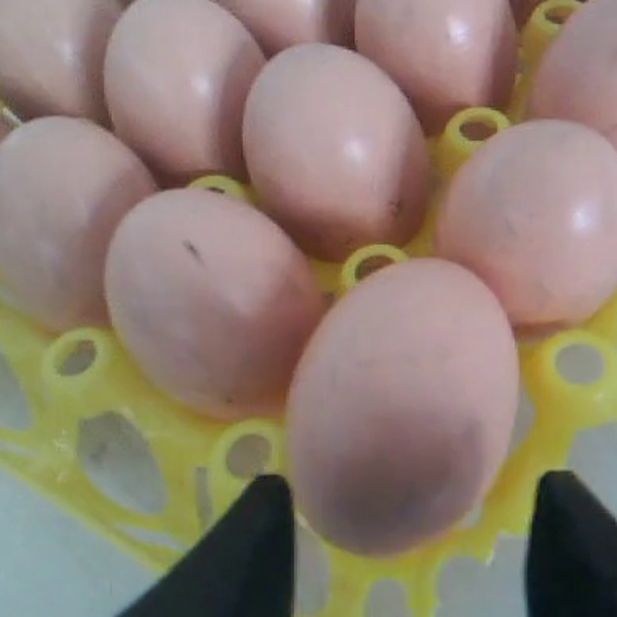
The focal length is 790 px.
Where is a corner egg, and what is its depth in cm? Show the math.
Location: (402, 403)
Edge pixels: (402, 264), (402, 552)
Span in pixels = 552 - 264 = 288 px
True span ≈ 4.9 cm
Depth = focal length × true span / span in pixels = 790 × 4.9 / 288 = 13.4 cm
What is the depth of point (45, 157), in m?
0.17
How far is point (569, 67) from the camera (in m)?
0.18
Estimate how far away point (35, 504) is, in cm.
20.1
